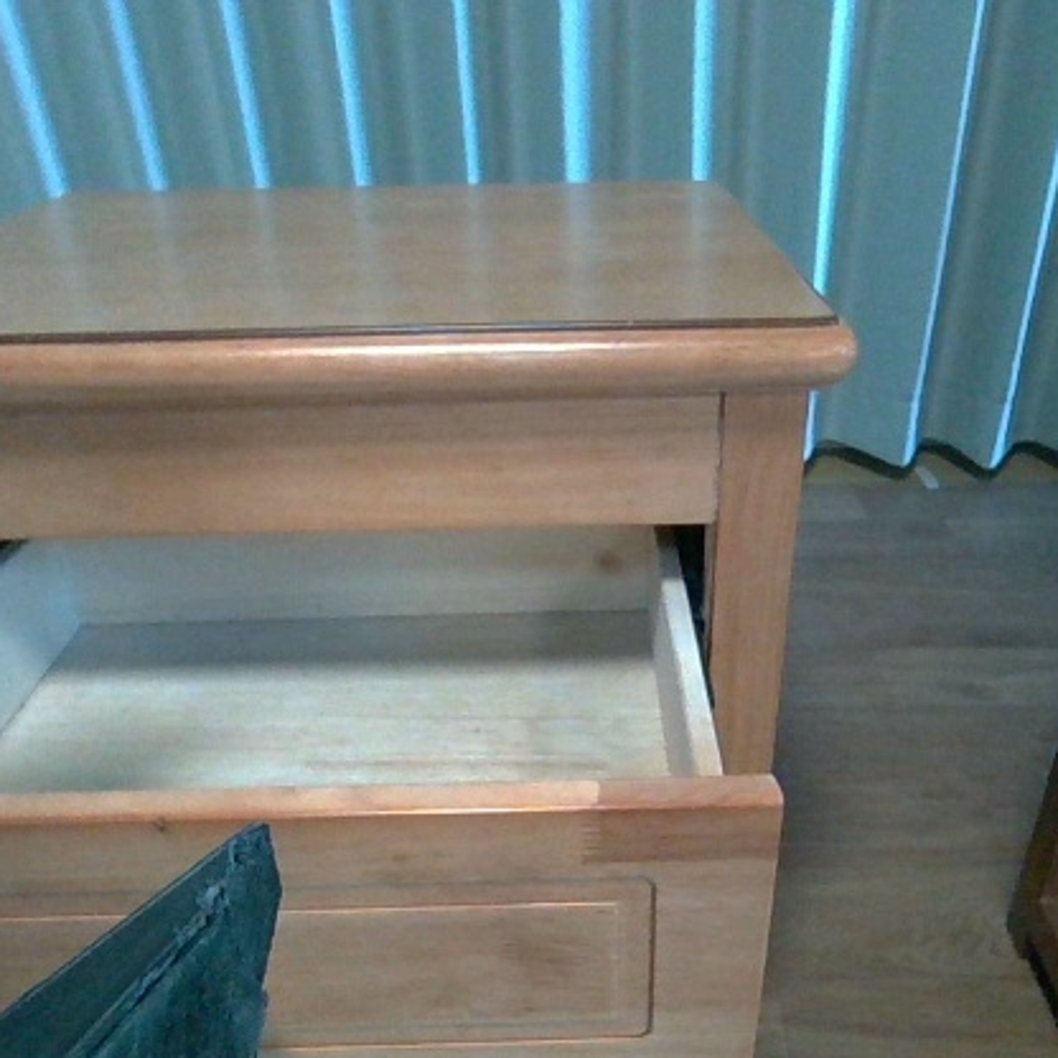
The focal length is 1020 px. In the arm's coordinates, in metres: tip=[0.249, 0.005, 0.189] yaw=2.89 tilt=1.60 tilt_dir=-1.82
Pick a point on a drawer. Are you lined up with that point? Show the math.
Drawer: at (464, 723)
Where the gripper would land, going straight down: below the image
Gap right in the image ≈ -0.080 m
Gap up in the image ≈ 0.343 m
Image right, in the arm's axes = (cos(yaw), sin(yaw)) = (cos(2.89), sin(2.89)) = (-0.969, 0.249)
Image up, in the arm's axes = (-sin(yaw), cos(yaw)) = (-0.249, -0.969)
Move = gap right × image right + gap up × image up = -0.080 × (-0.969, 0.249) + 0.343 × (-0.249, -0.969) = (-0.008, -0.352) m
Goal = tip + move = (0.249, 0.005) + (-0.008, -0.352) = (0.241, -0.347) m
Distance to move = √((-0.008)² + (-0.352)²) = 0.352 m
Lined up (within 0.02 m)? 0.352 ≥ 0.02, so no
